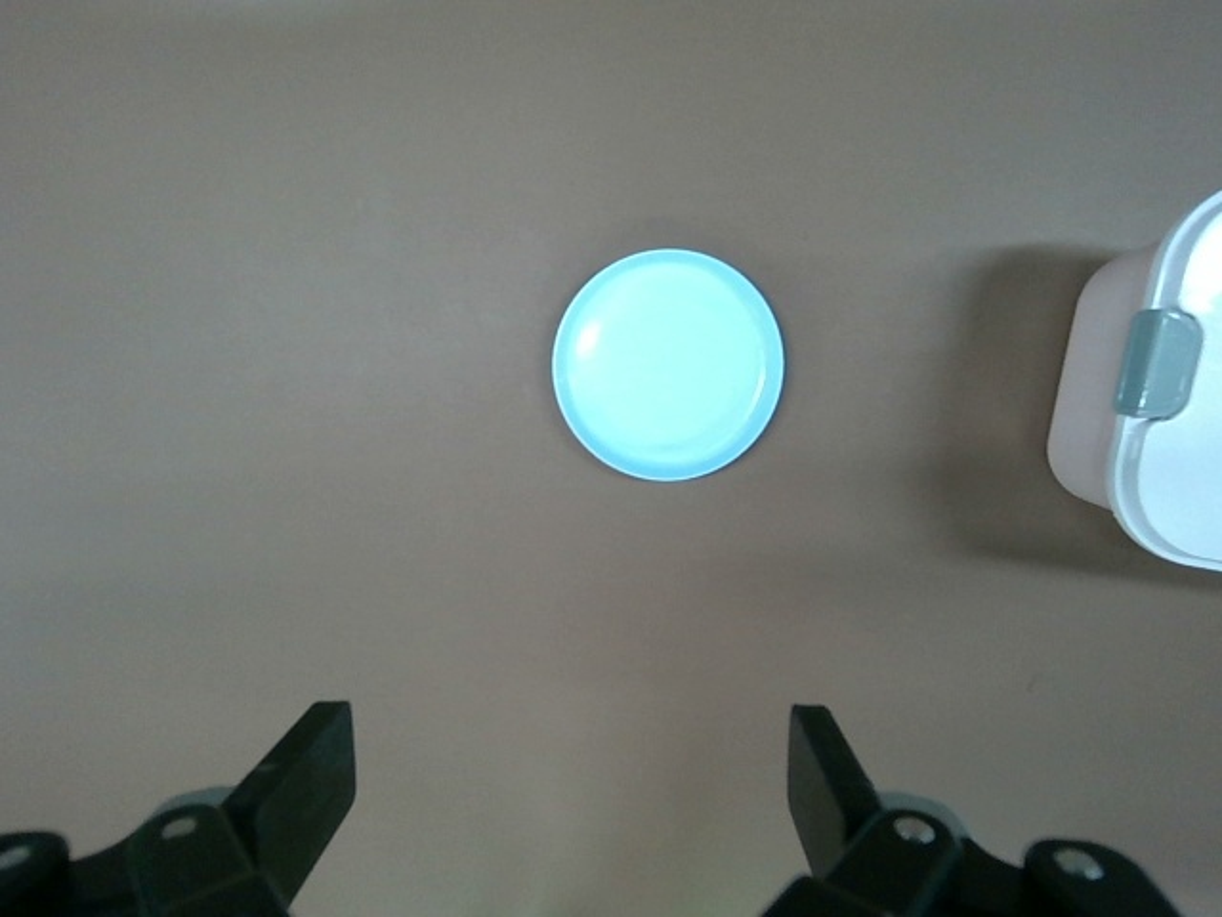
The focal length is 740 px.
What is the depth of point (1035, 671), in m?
0.629
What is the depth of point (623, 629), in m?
0.647
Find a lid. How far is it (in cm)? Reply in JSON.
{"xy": [1165, 482], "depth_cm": 45.2}
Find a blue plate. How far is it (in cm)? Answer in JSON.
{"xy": [669, 358], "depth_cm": 60.8}
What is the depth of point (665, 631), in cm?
64.4
